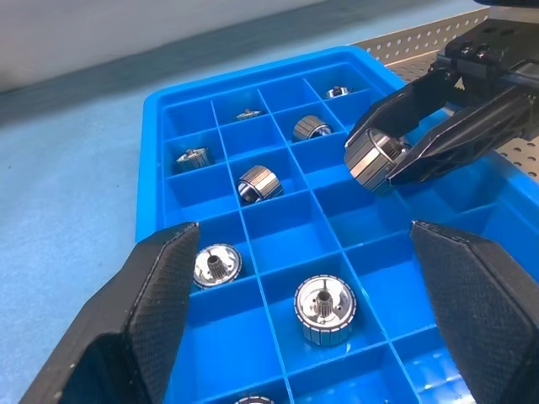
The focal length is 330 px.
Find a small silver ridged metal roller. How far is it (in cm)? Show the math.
Pixel: (324, 300)
Edges: (325, 275), (325, 345)
Span in the image = 345 - 275 = 70 px
Physical span ≈ 3.8 cm
Distance from the camera = focal length × physical span / span in the image = 330 × 3.8 / 70 = 17.9 cm
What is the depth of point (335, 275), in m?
0.203
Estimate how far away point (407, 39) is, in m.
0.419
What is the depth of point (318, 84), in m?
0.351
